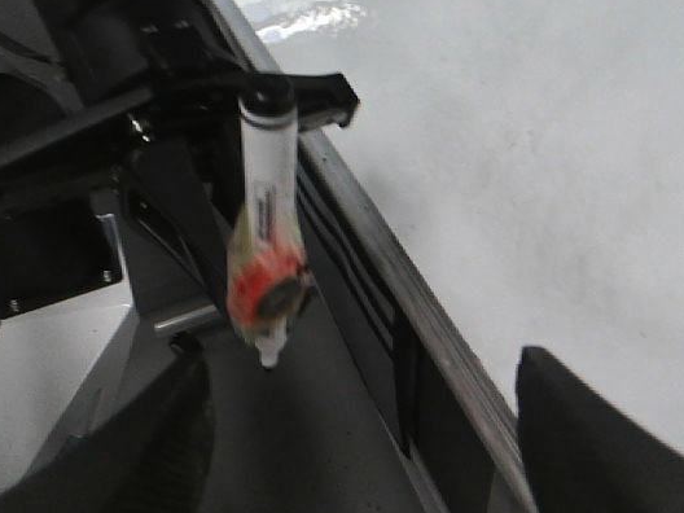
Operator: Please compare pixel (632, 25) and pixel (65, 175) and say which is nearer to the camera. Tell me briefly.
Robot: Closer: pixel (65, 175)
Operator: Give me the direct distance from pixel (460, 356) to pixel (632, 25). Answer in a sentence.
Robot: That's roughly 177 mm.
Operator: Tell me how far it is between pixel (68, 144) and pixel (176, 137). Tell me briefly.
Robot: Best guess: 35 mm.
Operator: Depth of pixel (460, 356) from the viewer? Tell me briefly.
Robot: Somewhere near 310 mm.
Operator: How much distance separates the camera from pixel (176, 137)? Tell me briefly.
Robot: About 224 mm from the camera.
Operator: What depth would a depth sensor at the camera report for pixel (192, 130)? Tell me briefly.
Robot: Estimated at 231 mm.
